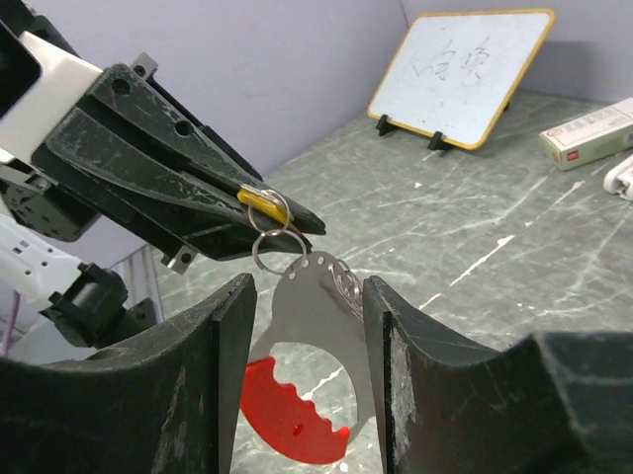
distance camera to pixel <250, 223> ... 0.172 m
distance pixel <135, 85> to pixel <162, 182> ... 0.047 m
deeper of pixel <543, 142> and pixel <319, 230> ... Pixel <543, 142>
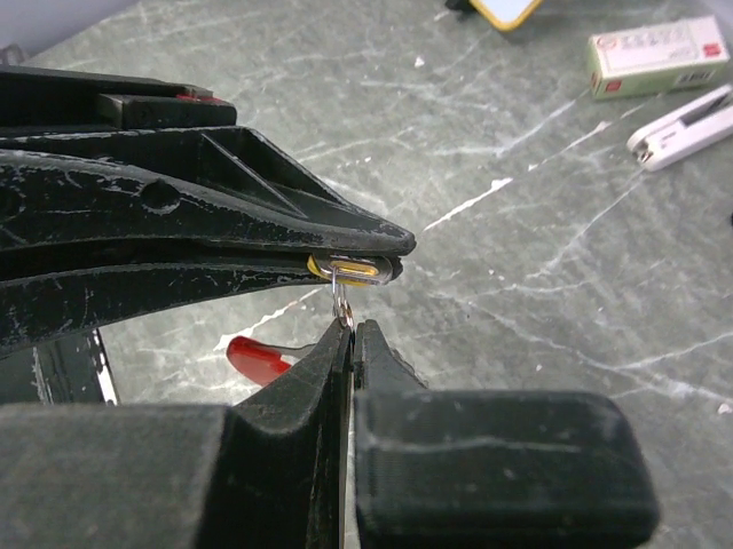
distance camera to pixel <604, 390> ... 0.365 m
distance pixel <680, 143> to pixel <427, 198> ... 0.230 m
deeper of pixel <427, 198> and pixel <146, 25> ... Pixel <146, 25>
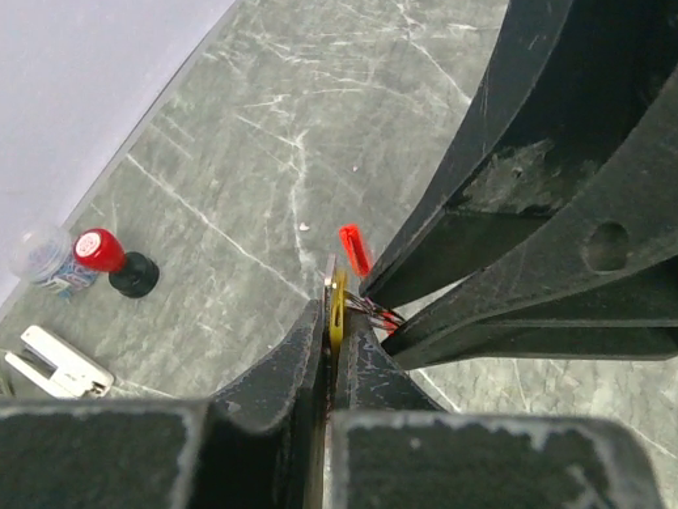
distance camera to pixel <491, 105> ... 0.110 m
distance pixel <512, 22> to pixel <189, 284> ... 0.428 m
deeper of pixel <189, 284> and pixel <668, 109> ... Pixel <189, 284>
